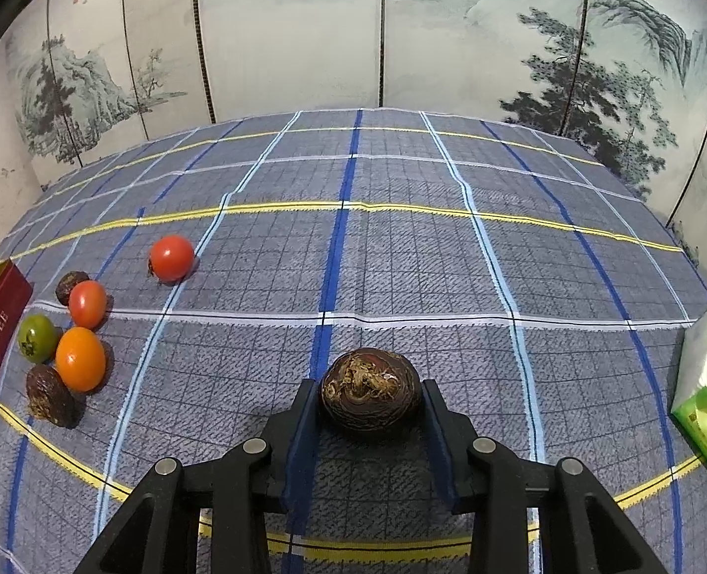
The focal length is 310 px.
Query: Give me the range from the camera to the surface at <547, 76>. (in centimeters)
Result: 50.3 cm
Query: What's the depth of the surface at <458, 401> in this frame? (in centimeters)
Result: 12.3 cm
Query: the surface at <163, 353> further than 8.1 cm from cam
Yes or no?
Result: Yes
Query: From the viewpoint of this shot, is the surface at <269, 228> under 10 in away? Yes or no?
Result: Yes
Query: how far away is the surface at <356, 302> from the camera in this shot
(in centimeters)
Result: 16.5 cm
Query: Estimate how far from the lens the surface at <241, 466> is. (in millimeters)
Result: 65 mm
